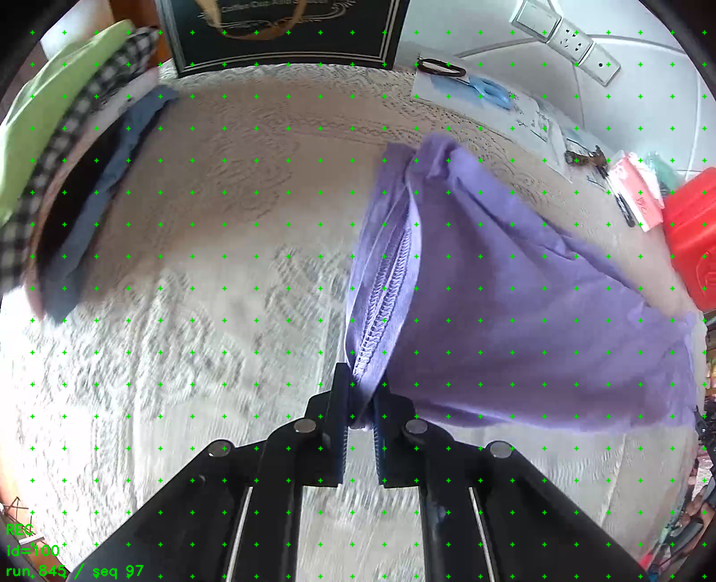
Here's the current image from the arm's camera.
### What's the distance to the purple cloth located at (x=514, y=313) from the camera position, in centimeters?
15.4 cm

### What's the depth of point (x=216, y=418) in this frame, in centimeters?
13.6 cm

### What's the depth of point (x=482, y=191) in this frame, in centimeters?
17.4 cm

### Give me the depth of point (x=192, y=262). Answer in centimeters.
15.8 cm

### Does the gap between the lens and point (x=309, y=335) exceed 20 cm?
nope

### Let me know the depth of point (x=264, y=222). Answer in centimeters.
17.0 cm

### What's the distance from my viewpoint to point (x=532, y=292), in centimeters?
15.9 cm

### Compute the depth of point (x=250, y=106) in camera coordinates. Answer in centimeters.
19.9 cm

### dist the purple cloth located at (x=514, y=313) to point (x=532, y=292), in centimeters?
2.4 cm

